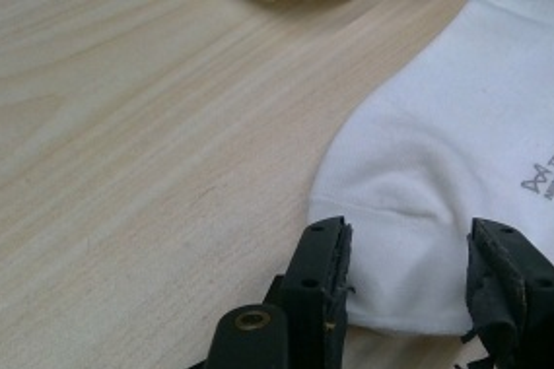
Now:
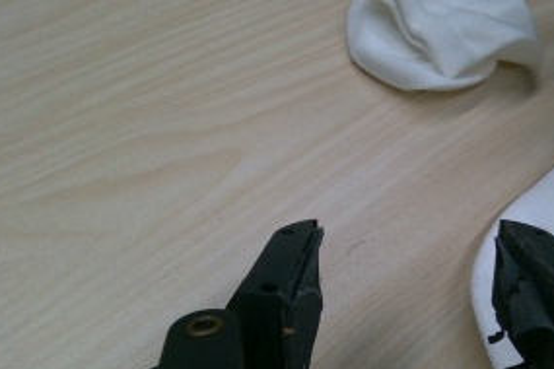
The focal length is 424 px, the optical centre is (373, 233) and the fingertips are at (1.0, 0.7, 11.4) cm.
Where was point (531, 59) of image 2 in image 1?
out of view
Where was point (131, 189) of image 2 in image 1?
out of view
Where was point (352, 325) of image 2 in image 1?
[195, 289]
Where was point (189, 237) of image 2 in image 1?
out of view
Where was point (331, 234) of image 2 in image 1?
[174, 183]
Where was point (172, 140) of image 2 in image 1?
out of view
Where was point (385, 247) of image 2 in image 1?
[241, 192]
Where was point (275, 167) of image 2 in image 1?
[105, 111]
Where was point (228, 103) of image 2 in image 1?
[47, 40]
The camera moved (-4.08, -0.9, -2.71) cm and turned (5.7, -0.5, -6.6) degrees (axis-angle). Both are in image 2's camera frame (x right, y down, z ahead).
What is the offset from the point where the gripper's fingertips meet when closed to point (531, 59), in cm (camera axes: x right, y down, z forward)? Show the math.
Match in image 1: out of view, so can't triangulate
Depth by eye ≈ 20.1 cm
Right of the camera ≈ 7.6 cm
Down from the camera ≈ -8.4 cm
From the fingertips = (right, down, depth) - fingertips = (7.6, -8.4, 20.1) - (1.0, 0.7, 11.4) = (6.6, -9.1, 8.7) cm
Would closing now pinch that exact spot? no
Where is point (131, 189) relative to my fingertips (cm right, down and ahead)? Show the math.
Match in image 1: out of view, so can't triangulate
Depth by eye ≈ 14.8 cm
Right of the camera = (x - centre x) · depth / focal length = (131 - 373) · 14.8 / 424 = -8.4 cm
Down from the camera = (y - centre y) · depth / focal length = (189 - 233) · 14.8 / 424 = -1.5 cm
From the fingertips = (right, down, depth) - fingertips = (-8.4, -1.5, 14.8) - (1.0, 0.7, 11.4) = (-9.4, -2.2, 3.4) cm
Would closing now pinch that exact spot? no
